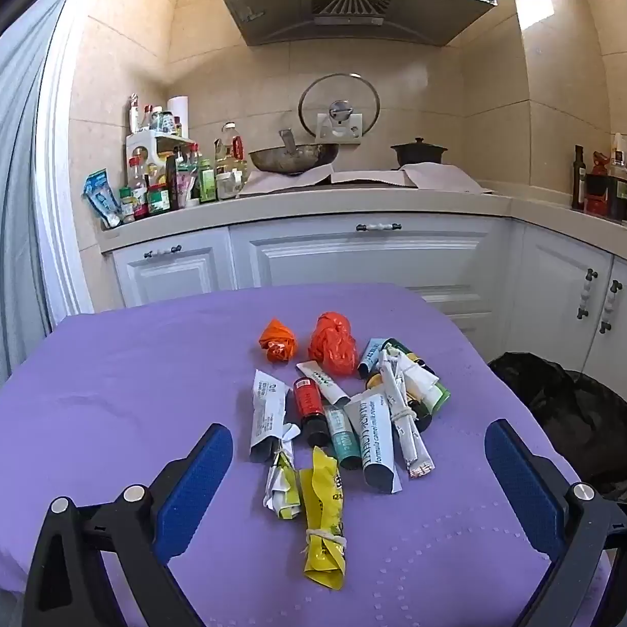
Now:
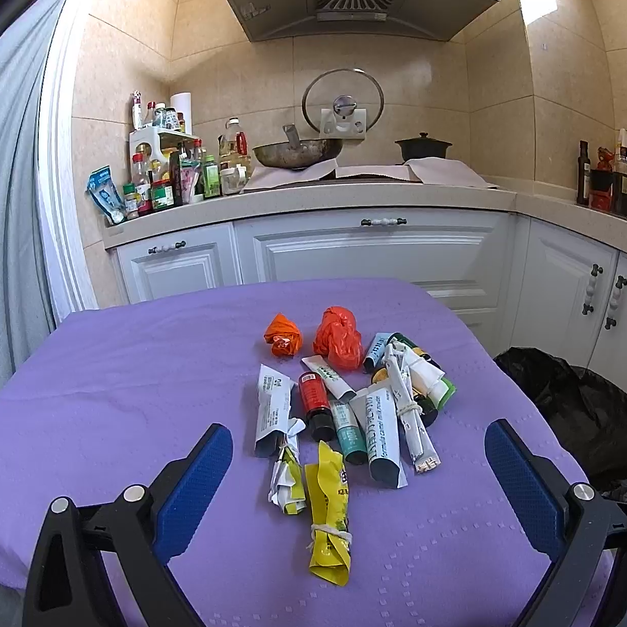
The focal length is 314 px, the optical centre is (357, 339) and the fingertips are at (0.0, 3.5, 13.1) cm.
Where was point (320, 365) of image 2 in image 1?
[315, 370]
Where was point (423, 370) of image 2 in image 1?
[417, 376]
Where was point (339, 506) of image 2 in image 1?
[334, 510]
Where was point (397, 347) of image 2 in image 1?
[391, 353]
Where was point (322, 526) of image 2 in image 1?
[317, 531]
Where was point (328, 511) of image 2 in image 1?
[323, 515]
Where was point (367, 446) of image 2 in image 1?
[362, 451]
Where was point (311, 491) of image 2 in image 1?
[306, 495]
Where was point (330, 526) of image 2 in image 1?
[325, 530]
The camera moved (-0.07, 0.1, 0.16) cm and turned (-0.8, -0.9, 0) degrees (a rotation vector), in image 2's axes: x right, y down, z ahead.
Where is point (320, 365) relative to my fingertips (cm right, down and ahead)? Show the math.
In image 1: (315, 370)
Lens distortion: small
Without the rotation = (315, 370) rotated by (0.8, 0.9, 0) degrees = (320, 366)
Parallax in y = 366 - 365 = 1 px, too small to triangulate
Estimated depth ≈ 32.5 cm
Right of the camera = (x - centre x) · depth / focal length = (320 - 357) · 32.5 / 314 = -3.8 cm
Down from the camera = (y - centre y) · depth / focal length = (365 - 339) · 32.5 / 314 = 2.7 cm
From the fingertips = (right, down, depth) - fingertips = (-3.8, 2.7, 32.5) - (0.0, 3.5, 13.1) = (-3.8, -0.8, 19.4) cm
Would closing now pinch that exact spot? no
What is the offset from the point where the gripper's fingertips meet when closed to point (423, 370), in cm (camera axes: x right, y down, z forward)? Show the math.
In image 1: (417, 376)
Lens distortion: small
Without the rotation = (417, 376) rotated by (0.8, 0.9, 0) degrees = (422, 372)
Parallax in y = 372 - 370 = 2 px, too small to triangulate
Estimated depth ≈ 28.0 cm
Right of the camera = (x - centre x) · depth / focal length = (423 - 357) · 28.0 / 314 = 5.9 cm
Down from the camera = (y - centre y) · depth / focal length = (370 - 339) · 28.0 / 314 = 2.8 cm
From the fingertips = (right, down, depth) - fingertips = (5.9, 2.8, 28.0) - (0.0, 3.5, 13.1) = (5.9, -0.7, 14.9) cm
Would closing now pinch that exact spot? no
